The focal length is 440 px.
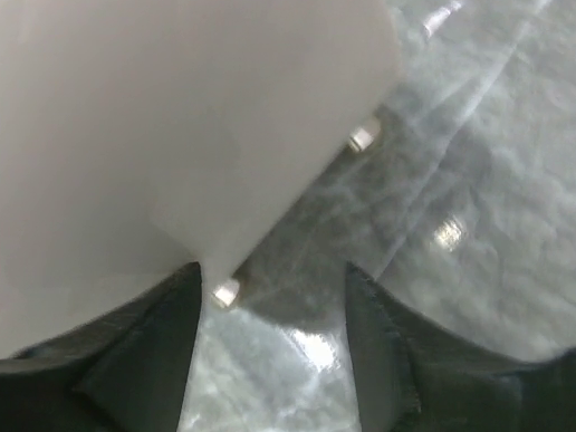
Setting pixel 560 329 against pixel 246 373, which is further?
pixel 246 373

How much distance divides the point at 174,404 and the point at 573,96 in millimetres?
221

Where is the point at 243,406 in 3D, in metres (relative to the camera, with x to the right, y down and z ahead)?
(-0.027, 0.118, 0.268)

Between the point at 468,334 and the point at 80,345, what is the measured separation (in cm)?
19.0

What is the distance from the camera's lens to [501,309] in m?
0.212

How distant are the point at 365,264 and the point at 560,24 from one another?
156 millimetres

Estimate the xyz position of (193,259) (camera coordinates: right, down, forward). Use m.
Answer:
(-0.035, 0.016, 0.164)

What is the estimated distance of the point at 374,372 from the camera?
0.098m

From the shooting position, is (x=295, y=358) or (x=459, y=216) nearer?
(x=459, y=216)

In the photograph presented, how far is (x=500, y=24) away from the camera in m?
0.231

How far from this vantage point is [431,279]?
0.751 feet

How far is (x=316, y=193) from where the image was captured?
10.48 inches

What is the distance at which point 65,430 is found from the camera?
6.2 cm

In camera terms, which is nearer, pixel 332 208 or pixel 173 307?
pixel 173 307

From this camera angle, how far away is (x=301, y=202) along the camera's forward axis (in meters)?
0.270

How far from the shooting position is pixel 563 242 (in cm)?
20.4

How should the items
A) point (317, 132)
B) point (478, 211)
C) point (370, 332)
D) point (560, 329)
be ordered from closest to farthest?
point (370, 332) → point (317, 132) → point (560, 329) → point (478, 211)

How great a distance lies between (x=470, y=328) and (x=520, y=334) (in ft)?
0.073

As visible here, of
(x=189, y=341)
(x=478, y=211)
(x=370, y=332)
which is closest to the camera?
(x=370, y=332)

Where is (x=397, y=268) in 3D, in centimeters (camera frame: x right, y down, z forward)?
(5.9, 2.8, 23.8)

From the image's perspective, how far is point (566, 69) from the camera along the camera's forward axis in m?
0.213

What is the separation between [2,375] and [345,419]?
0.222 m

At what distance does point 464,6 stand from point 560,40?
0.053m
